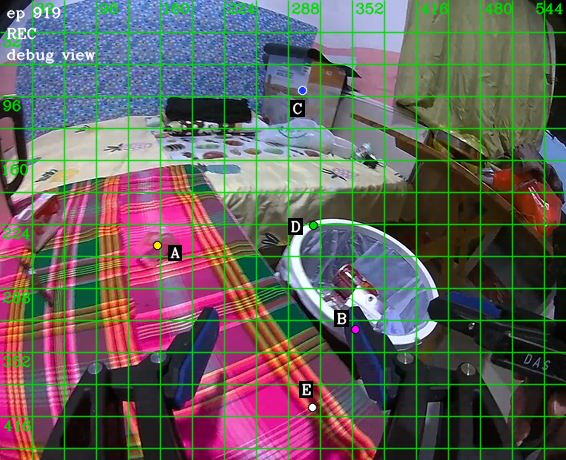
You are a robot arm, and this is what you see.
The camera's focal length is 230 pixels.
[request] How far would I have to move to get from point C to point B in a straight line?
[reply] 128 cm
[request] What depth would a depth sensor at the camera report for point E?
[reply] 15 cm
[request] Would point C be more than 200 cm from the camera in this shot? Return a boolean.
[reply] false
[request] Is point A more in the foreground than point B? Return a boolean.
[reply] false
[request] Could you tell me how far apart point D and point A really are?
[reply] 23 cm
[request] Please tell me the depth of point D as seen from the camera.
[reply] 36 cm
